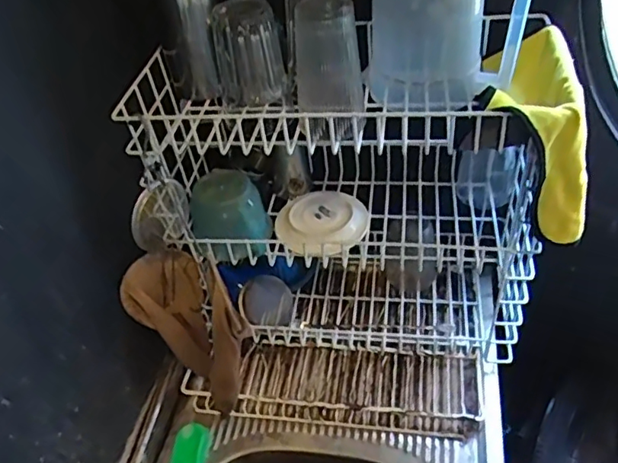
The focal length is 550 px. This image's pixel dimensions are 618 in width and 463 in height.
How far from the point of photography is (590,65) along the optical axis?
74.8 centimetres

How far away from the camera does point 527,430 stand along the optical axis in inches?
45.65

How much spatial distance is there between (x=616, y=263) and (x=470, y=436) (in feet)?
1.428

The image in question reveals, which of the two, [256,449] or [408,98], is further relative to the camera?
[256,449]

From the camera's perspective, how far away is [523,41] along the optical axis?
635 mm

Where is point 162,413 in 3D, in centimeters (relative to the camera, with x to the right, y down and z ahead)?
(-22.0, 27.3, 83.4)

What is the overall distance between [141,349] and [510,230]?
22.56 inches

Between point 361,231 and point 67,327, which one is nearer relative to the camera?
point 67,327

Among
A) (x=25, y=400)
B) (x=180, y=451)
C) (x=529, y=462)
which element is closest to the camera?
(x=25, y=400)

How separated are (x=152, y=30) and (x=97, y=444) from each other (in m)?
0.510

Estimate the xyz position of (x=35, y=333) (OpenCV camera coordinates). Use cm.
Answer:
(-27.8, 10.4, 56.4)

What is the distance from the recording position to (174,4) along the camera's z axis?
66.2 centimetres

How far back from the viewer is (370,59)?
702 mm

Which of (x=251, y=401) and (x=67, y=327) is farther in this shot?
(x=251, y=401)

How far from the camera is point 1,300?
51.4cm

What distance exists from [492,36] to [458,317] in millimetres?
435

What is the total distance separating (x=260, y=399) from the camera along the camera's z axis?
0.829m

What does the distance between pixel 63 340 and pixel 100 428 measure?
149 millimetres

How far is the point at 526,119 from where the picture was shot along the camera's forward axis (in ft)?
1.731

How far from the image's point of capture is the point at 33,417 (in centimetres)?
56.8

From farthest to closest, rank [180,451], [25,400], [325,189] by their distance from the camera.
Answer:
[325,189], [180,451], [25,400]

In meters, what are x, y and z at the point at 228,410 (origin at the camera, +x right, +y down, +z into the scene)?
(-0.118, 0.264, 0.820)

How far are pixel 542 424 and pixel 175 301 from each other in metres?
0.804
